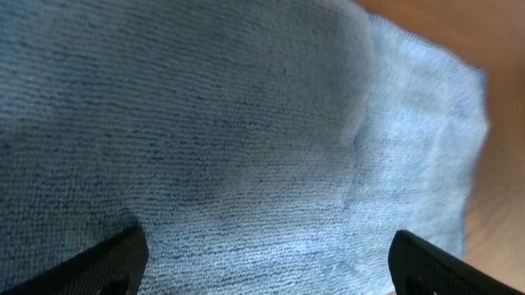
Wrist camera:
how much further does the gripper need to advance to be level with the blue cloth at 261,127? The gripper's remaining advance to be level with the blue cloth at 261,127 is 36 millimeters.
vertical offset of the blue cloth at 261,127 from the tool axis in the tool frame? Seen from the wrist camera, the blue cloth at 261,127 sits off the gripper axis vertically, at 30 millimeters up.
